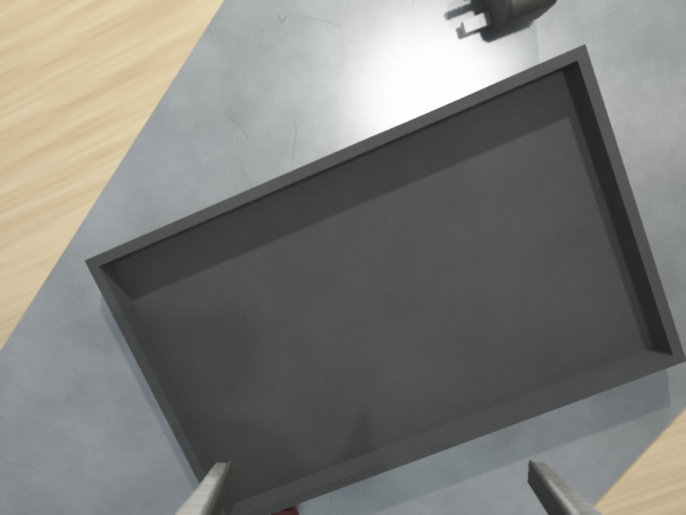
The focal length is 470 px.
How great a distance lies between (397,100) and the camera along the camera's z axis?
264 mm

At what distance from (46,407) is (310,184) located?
0.220 meters

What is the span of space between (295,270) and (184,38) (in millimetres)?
144

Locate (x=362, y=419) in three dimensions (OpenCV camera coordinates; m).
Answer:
(0.012, 0.101, 0.293)

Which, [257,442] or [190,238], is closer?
[190,238]

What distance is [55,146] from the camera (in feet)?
0.899

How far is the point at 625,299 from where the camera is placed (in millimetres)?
277

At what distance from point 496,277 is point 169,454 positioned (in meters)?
0.234

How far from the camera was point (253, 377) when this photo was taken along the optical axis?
0.951 feet

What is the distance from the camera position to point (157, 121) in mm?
268

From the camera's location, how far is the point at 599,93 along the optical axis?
0.800 feet

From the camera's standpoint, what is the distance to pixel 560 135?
262 millimetres

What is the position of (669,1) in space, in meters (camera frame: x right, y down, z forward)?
(0.175, -0.137, 0.253)

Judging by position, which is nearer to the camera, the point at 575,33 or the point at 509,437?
the point at 575,33

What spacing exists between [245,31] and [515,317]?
0.737 feet

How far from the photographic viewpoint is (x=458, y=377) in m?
0.287

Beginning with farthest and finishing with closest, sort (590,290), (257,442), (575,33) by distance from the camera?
(257,442) > (590,290) > (575,33)

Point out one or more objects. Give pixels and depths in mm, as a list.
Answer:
- tray (399, 293): 279 mm
